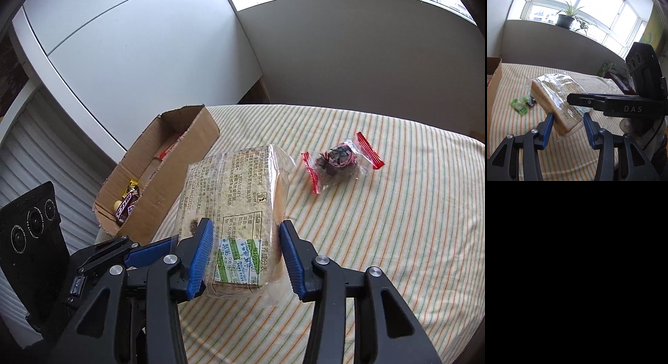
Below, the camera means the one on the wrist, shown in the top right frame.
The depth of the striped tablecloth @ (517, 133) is 0.12 metres.
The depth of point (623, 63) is 1.11 metres.
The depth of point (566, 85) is 0.16 metres.
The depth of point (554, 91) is 0.14 metres.
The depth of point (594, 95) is 0.12 metres.
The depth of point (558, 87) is 0.15 metres.
